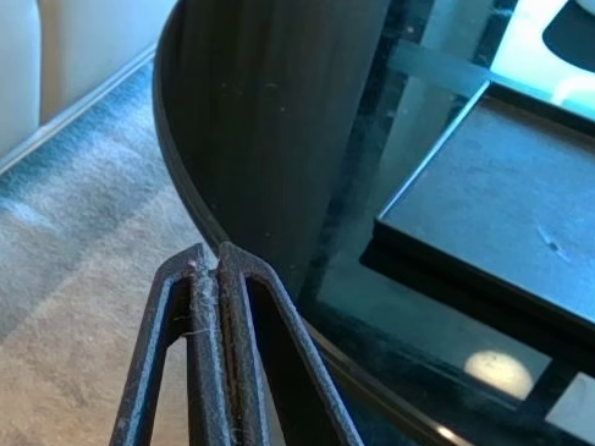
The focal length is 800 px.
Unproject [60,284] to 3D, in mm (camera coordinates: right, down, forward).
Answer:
(-332, 85, 1089)

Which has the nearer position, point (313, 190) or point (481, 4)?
point (313, 190)

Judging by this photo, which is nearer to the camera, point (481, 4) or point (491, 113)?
point (491, 113)

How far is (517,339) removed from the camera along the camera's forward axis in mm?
548

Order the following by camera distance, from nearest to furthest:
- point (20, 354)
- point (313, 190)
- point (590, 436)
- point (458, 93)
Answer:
point (590, 436), point (313, 190), point (458, 93), point (20, 354)

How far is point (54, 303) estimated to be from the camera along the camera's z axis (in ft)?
3.472

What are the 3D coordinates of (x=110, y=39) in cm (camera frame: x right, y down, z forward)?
(-27.6, -26.8, 118.5)

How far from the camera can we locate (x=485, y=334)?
1.794 ft

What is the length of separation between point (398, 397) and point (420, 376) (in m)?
0.024

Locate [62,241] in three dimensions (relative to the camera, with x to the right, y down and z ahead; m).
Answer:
(-0.346, 0.027, 1.155)

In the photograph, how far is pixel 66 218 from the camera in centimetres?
119.4

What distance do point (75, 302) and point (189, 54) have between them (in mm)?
460

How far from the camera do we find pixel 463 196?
64.4 centimetres

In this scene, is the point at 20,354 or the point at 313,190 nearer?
the point at 313,190

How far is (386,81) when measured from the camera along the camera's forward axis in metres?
0.770

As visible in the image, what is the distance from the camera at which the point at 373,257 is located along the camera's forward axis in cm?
58.3

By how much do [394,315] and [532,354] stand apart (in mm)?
89

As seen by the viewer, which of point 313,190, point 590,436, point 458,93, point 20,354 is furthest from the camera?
point 20,354

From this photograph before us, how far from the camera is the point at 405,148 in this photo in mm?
692

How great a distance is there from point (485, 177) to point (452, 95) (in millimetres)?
130

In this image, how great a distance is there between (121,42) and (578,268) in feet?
2.716

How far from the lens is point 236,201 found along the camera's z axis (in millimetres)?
603

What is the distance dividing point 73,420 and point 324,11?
0.538 meters
